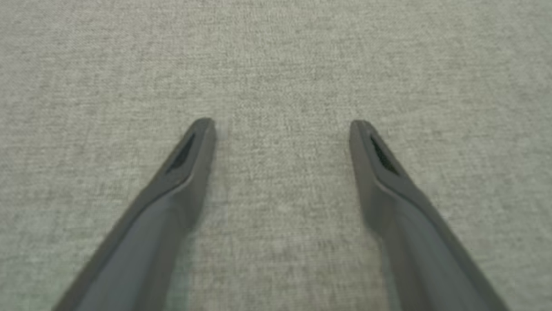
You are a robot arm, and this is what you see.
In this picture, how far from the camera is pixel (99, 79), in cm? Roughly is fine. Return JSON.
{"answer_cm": 11}
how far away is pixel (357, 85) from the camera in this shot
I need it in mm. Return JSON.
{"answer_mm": 115}
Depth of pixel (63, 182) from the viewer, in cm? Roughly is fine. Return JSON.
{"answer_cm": 9}
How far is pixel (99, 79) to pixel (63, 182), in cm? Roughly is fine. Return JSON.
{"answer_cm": 4}
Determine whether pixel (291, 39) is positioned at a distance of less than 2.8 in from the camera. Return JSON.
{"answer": false}
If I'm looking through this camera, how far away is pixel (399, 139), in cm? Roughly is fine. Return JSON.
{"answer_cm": 10}
